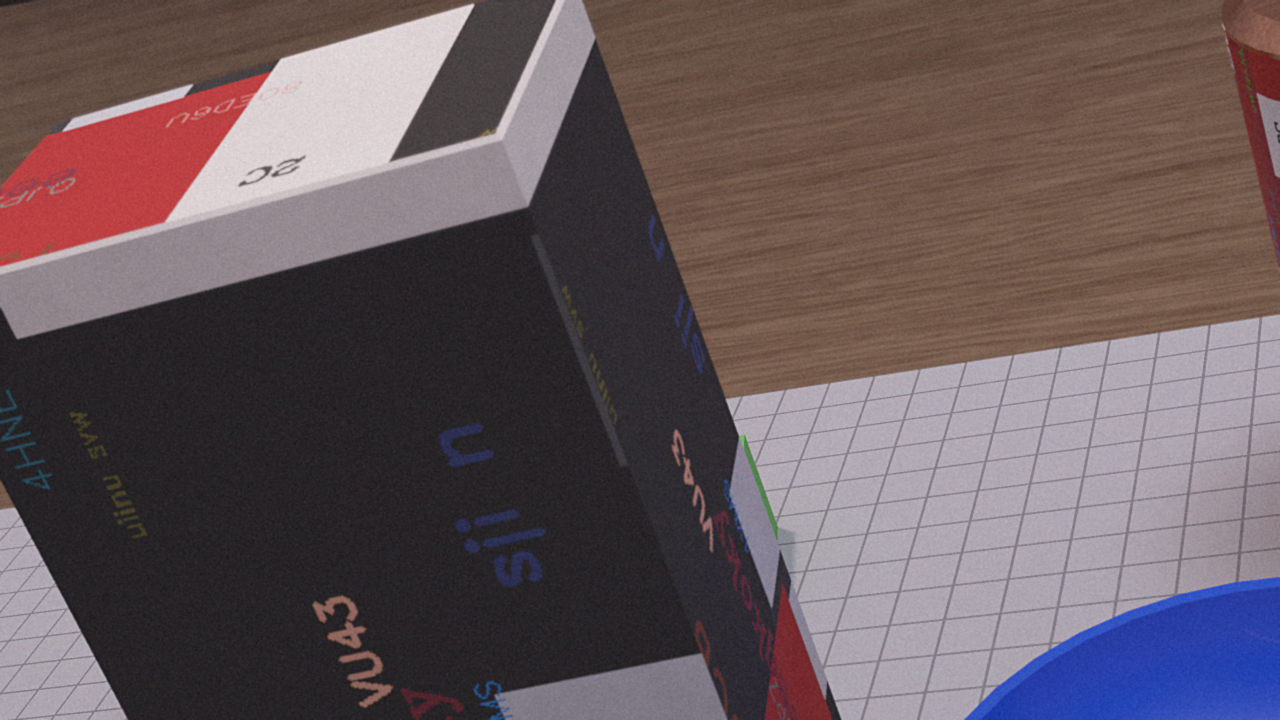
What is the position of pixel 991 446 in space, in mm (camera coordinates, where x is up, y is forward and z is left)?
(-20, 524, -80)

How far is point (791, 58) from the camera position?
10.784 ft

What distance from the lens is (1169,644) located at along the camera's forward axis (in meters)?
0.41

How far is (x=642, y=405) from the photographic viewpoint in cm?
35.0

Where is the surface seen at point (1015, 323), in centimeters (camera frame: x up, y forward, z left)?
(3.8, 237.2, -38.9)

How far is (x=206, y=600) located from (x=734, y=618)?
8.5 centimetres

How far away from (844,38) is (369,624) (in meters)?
2.99

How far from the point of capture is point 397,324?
0.33m

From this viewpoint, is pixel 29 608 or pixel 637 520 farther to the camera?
pixel 29 608

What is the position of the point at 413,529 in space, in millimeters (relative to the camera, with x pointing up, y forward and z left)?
(-26, 346, 34)

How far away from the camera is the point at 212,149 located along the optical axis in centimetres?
35.0

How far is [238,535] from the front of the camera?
1.150 ft

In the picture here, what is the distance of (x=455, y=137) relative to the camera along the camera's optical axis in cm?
31.7

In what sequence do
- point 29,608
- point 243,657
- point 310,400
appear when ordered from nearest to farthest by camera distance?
1. point 310,400
2. point 243,657
3. point 29,608

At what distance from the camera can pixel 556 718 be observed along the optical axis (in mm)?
360

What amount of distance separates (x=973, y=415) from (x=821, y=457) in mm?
37

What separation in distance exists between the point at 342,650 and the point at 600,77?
0.10 meters

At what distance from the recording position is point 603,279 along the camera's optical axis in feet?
1.13

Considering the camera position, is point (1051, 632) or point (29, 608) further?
point (29, 608)

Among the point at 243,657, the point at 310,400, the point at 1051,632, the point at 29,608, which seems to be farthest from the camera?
the point at 29,608

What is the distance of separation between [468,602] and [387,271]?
0.06 metres

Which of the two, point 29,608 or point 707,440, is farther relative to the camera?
point 29,608

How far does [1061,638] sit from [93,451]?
7.92 inches
